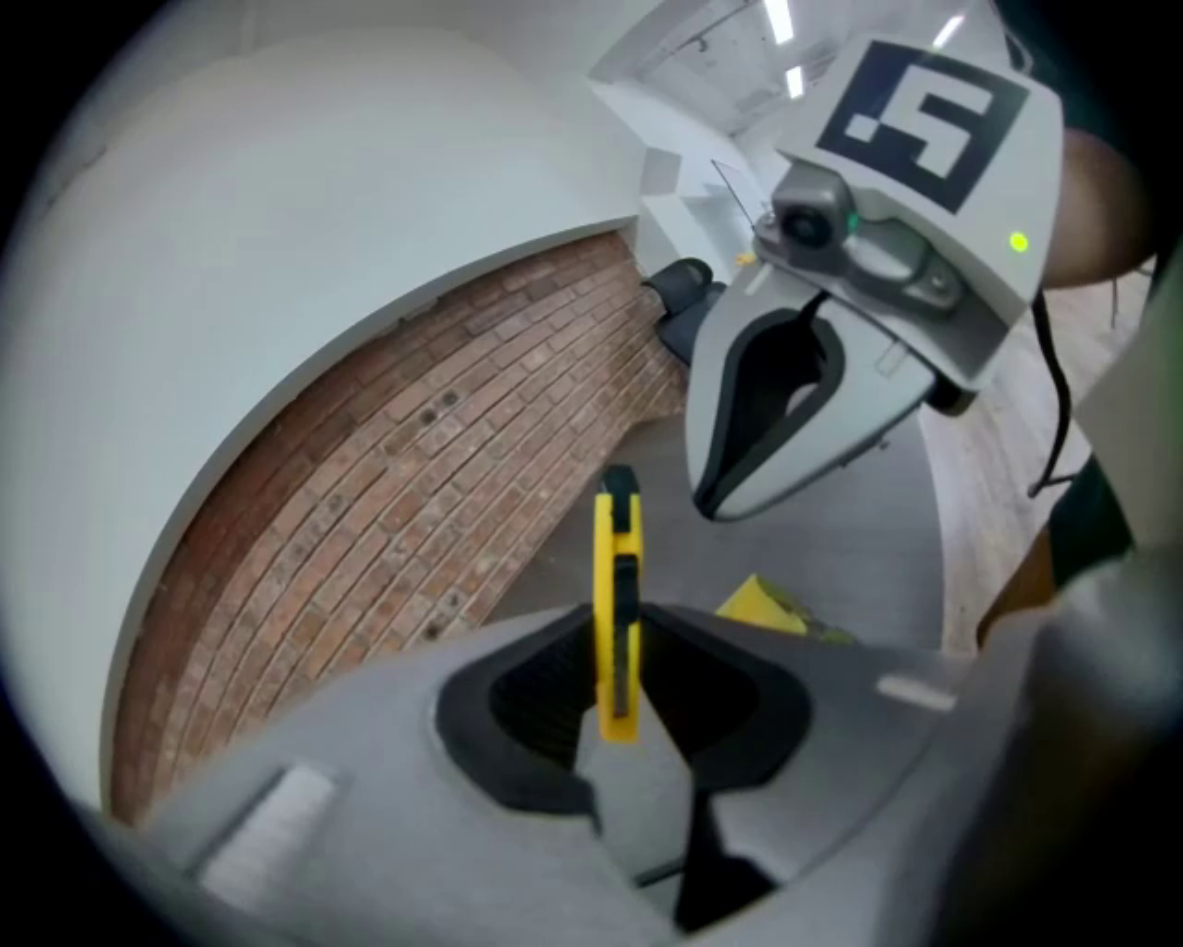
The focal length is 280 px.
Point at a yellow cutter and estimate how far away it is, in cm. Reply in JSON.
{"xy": [614, 557], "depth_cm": 10.8}
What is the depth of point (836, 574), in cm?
27.4
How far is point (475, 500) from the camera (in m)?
0.674
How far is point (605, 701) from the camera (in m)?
0.102
